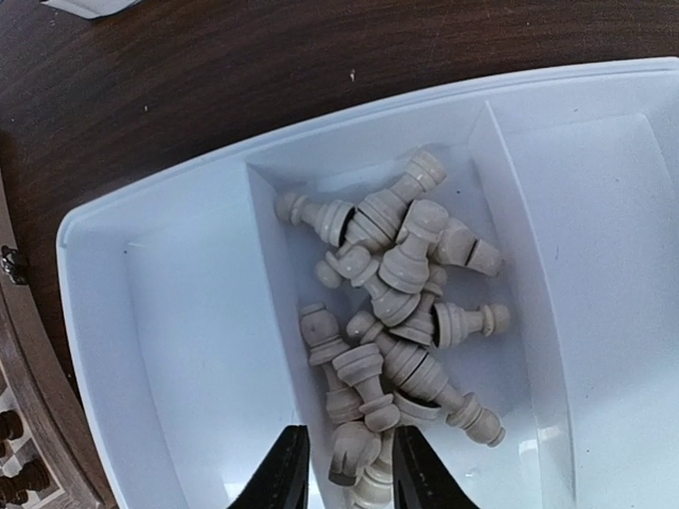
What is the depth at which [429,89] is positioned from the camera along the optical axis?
97 millimetres

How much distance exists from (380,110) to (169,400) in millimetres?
141

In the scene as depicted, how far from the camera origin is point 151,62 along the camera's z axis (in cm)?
16.1

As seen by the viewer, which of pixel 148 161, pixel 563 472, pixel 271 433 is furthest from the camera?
pixel 148 161

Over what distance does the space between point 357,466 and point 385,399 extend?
0.024 metres

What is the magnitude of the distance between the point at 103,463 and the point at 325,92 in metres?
0.176

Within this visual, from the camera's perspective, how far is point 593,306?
4.66 inches

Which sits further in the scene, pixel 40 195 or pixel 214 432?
pixel 40 195

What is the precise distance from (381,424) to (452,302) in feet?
0.163

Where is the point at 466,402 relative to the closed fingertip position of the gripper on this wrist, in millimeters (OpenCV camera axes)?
(40, -3, 19)

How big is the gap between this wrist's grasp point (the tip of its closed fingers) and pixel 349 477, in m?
0.018

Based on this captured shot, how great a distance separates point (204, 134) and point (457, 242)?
11.9cm

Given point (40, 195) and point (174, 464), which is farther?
point (40, 195)

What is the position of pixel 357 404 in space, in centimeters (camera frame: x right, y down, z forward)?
(0.4, 5.0, 11.0)

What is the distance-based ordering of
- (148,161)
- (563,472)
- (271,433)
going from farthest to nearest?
(148,161)
(271,433)
(563,472)

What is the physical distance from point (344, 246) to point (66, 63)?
0.782 feet

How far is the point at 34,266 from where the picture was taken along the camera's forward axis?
6.17 inches

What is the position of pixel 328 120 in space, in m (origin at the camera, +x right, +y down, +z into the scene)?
(-0.005, -0.038, 0.101)

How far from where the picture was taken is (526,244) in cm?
10.1

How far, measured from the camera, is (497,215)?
120 mm

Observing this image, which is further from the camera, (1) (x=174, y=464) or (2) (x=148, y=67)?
(2) (x=148, y=67)

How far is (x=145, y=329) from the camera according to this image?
140 millimetres

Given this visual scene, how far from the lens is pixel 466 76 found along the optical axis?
0.457 feet

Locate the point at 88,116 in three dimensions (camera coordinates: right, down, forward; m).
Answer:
(-0.149, -0.079, 0.163)

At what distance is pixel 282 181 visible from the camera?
127 millimetres

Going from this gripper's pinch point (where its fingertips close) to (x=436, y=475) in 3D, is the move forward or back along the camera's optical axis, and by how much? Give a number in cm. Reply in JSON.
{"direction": "back", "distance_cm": 2.7}

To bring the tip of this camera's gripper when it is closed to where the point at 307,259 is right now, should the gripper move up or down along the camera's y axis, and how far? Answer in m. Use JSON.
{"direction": "up", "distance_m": 0.052}
